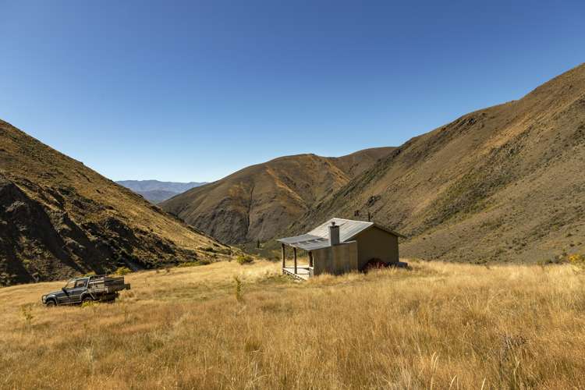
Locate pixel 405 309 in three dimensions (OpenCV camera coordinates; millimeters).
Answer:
(2257, 2288, 6312)

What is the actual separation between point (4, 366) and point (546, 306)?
969 centimetres

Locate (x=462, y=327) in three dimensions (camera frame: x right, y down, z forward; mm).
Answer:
(2495, 1944, 4637)

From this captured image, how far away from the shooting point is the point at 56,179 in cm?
4694

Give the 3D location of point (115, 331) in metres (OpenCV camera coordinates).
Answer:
(-4.56, 3.49, 8.09)

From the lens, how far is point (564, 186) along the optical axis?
127 feet

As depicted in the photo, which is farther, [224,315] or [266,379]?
[224,315]

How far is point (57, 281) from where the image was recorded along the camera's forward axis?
31.6 meters

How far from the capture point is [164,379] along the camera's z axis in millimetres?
3889

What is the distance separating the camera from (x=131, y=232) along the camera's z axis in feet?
151

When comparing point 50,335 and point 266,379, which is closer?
point 266,379

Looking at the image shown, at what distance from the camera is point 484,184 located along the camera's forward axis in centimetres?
5541

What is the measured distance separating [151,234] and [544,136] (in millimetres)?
65308

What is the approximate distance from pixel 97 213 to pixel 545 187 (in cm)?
6163

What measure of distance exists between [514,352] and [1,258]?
42.1 meters

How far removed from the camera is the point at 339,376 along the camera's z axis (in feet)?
11.2

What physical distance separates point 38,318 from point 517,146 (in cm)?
6856

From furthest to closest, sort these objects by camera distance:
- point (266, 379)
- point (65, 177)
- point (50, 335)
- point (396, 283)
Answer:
point (65, 177)
point (396, 283)
point (50, 335)
point (266, 379)

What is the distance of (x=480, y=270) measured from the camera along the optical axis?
1862 centimetres

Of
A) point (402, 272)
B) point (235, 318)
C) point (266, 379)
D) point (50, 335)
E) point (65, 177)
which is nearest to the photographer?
point (266, 379)

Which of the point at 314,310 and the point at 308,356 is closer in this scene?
the point at 308,356

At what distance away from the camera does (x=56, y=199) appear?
42438mm

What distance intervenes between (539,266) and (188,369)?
62.9 feet
